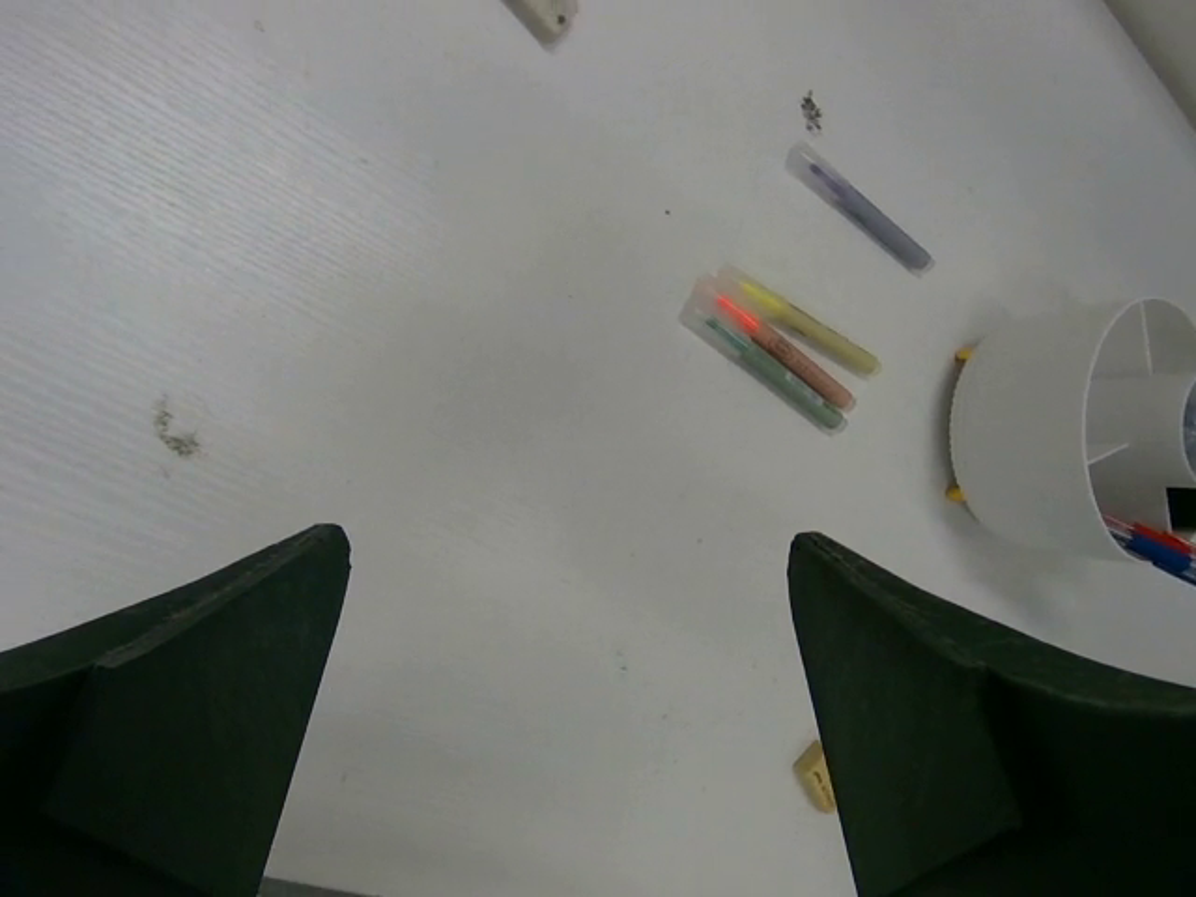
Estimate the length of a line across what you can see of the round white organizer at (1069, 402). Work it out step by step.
Physical size ≈ 13.4 cm
Edge pixels: (1072, 311), (1072, 552)
Apparent size = 552 - 311 = 241 px
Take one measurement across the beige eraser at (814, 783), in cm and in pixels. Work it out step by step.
Physical size ≈ 3.6 cm
Edge pixels: (806, 749), (822, 811)
Apparent size = sqrt((822 - 806)^2 + (811 - 749)^2) = 64 px
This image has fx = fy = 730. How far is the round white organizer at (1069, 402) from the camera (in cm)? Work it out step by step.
Distance from the camera = focal length * physical size / apparent size = 730 * 13.4 / 241 = 40.6 cm
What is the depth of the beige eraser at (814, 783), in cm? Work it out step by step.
Distance from the camera = focal length * physical size / apparent size = 730 * 3.6 / 64 = 41.1 cm
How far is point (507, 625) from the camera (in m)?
0.321
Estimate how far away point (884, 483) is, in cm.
43.0
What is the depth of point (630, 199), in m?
0.348
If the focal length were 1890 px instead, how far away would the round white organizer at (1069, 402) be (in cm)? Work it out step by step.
Distance from the camera = focal length * physical size / apparent size = 1890 * 13.4 / 241 = 105.1 cm
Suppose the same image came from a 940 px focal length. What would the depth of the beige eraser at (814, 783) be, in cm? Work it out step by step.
Distance from the camera = focal length * physical size / apparent size = 940 * 3.6 / 64 = 52.9 cm
